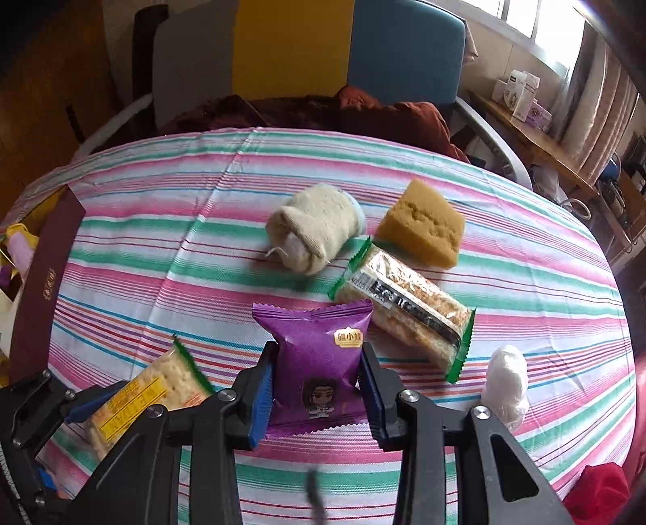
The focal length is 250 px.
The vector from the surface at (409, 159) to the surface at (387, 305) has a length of 23.1 centimeters.
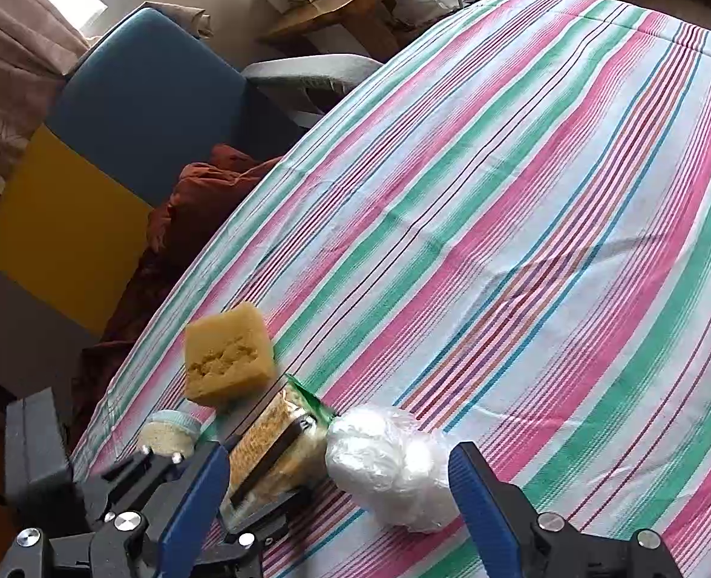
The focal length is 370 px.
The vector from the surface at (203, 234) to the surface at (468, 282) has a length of 33.7 centimeters.
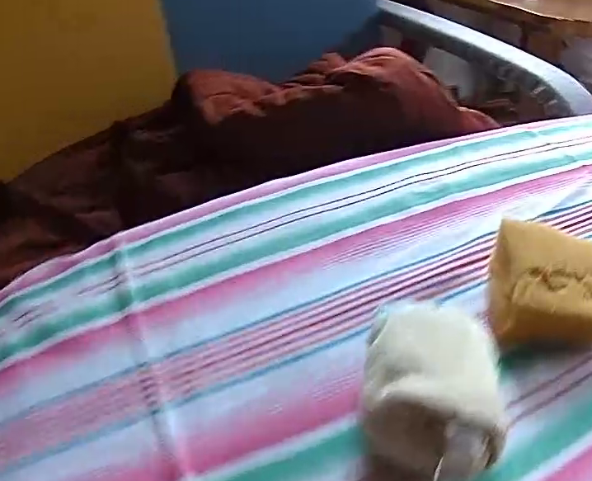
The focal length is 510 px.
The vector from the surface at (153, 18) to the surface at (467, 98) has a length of 96.5 centimeters.
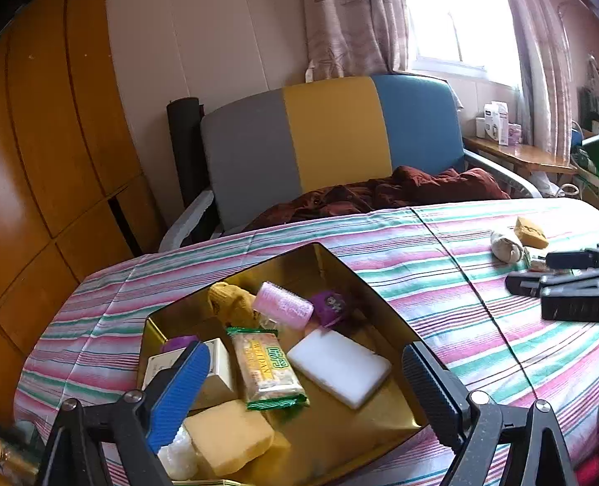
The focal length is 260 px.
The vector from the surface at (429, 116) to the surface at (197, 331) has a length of 113.3 centimeters.
